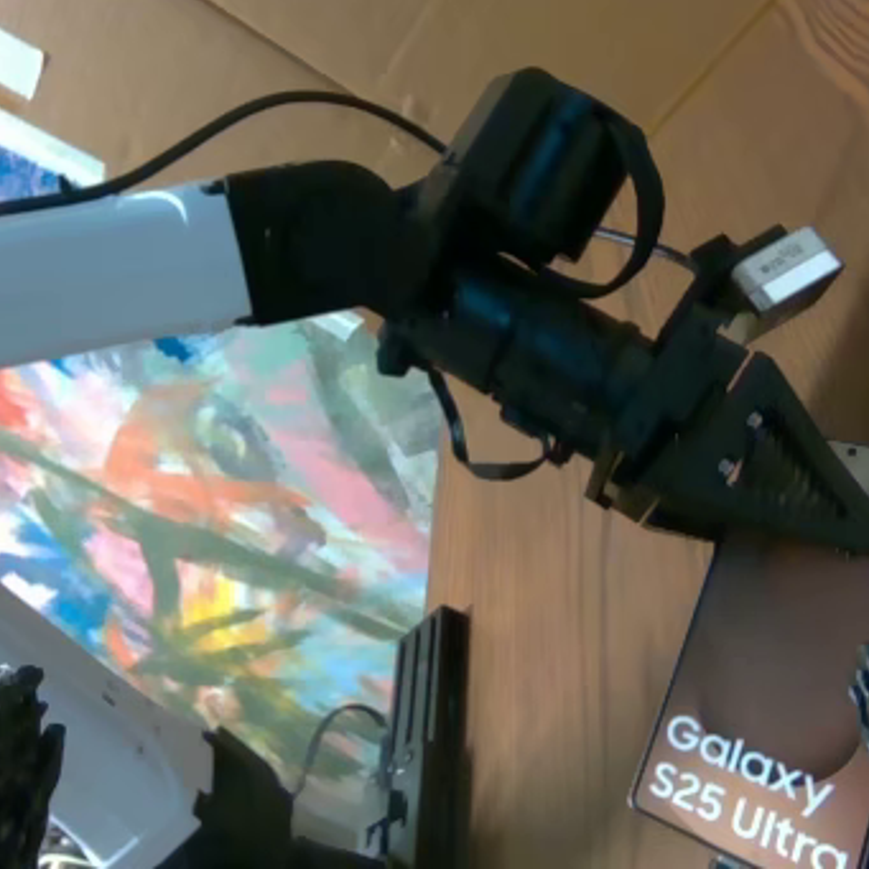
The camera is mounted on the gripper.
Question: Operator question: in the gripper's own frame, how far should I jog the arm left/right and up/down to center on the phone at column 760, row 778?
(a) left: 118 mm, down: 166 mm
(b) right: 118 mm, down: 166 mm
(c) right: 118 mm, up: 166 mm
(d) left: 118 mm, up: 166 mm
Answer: (b) right: 118 mm, down: 166 mm

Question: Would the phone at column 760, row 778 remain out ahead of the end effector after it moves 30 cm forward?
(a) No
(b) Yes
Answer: (a) No

